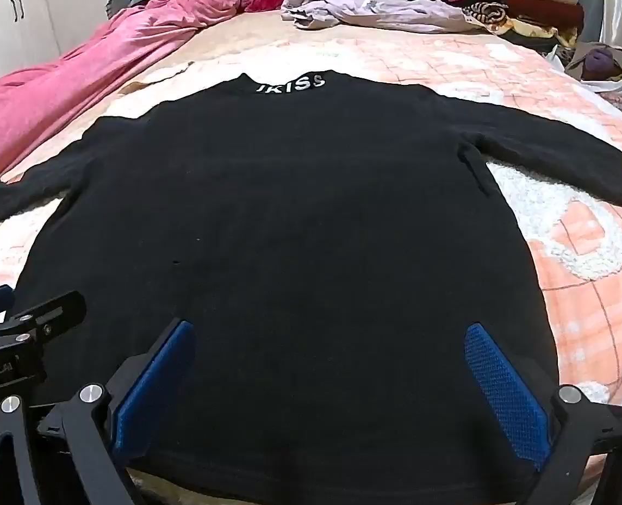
In this image, which is closer: the point at (x=322, y=407) or the point at (x=164, y=350)?
the point at (x=164, y=350)
Identify the one closer to the camera: the point at (x=461, y=497) or the point at (x=462, y=148).
the point at (x=461, y=497)
Let me know the depth of the point at (x=182, y=247).
22.3 cm
the depth at the point at (x=539, y=273)?
18.6 cm
